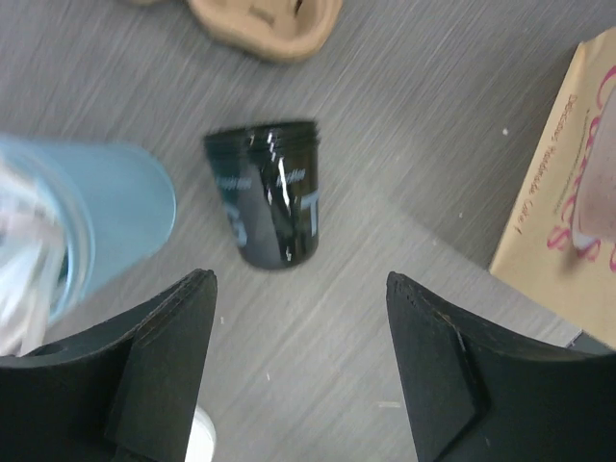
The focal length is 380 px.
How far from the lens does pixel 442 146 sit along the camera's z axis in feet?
1.08

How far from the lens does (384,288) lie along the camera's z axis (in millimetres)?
354

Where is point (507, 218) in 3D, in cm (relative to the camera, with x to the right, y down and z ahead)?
(18.1, -1.4, 34.2)

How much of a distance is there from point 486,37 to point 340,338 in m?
0.29

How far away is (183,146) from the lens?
32.5cm

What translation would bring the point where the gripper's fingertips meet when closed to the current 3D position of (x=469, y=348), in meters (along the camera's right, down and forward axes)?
(0.036, 0.005, -0.073)

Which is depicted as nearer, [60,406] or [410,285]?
[60,406]

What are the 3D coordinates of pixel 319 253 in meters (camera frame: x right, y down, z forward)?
(0.009, 0.019, 0.346)

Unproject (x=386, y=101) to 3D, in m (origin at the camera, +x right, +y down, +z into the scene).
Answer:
(0.066, -0.112, 0.320)

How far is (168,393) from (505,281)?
322 millimetres

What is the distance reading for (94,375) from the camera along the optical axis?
0.209 feet

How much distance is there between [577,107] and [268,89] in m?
0.25

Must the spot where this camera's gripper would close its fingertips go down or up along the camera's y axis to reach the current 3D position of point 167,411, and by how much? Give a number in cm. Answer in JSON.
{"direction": "down", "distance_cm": 2.8}

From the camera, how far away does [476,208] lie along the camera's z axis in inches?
13.37

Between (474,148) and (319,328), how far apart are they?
21.6cm

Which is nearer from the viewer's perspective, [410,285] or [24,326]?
[410,285]

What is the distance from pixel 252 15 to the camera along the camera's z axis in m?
0.29

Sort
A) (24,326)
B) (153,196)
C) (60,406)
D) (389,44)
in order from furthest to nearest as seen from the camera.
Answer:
(389,44) → (153,196) → (24,326) → (60,406)

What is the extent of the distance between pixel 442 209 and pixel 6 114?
385 mm

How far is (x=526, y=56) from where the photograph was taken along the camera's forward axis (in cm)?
31.4

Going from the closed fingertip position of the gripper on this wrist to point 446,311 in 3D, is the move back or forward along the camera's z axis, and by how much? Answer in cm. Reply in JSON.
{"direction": "back", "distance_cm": 4.8}

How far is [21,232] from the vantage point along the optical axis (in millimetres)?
170

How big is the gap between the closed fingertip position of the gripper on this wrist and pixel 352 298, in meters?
0.21

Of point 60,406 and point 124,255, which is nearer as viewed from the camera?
point 60,406

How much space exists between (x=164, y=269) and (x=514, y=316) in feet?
1.10

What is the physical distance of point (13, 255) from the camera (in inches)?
6.58

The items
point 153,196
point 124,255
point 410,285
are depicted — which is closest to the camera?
point 410,285
